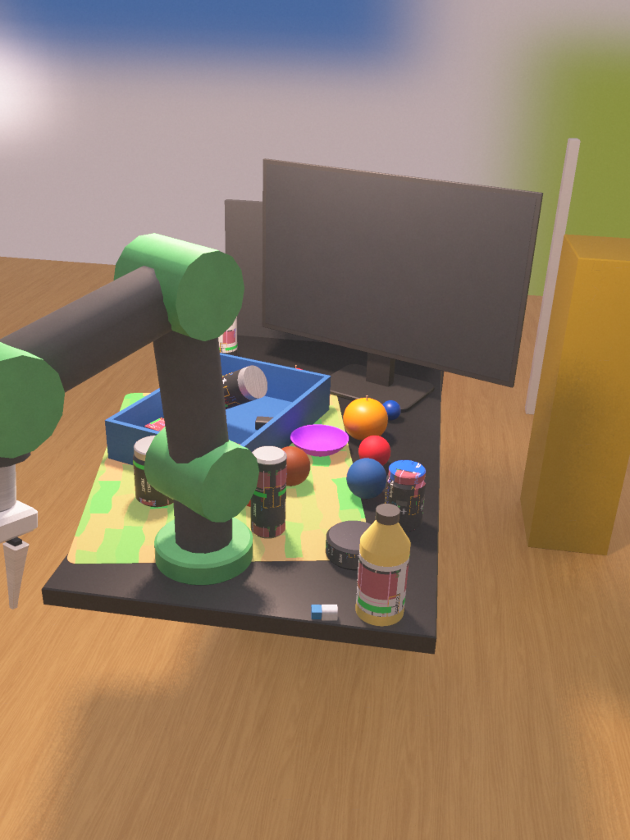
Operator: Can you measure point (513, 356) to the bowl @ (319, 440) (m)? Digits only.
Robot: 0.41
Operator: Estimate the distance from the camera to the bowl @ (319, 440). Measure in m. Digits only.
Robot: 1.50
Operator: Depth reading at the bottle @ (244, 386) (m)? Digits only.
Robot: 1.42
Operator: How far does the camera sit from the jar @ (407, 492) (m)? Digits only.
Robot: 1.20
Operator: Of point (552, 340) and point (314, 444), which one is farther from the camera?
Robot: point (552, 340)
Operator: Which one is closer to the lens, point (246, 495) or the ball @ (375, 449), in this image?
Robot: point (246, 495)
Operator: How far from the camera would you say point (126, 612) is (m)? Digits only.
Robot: 1.08
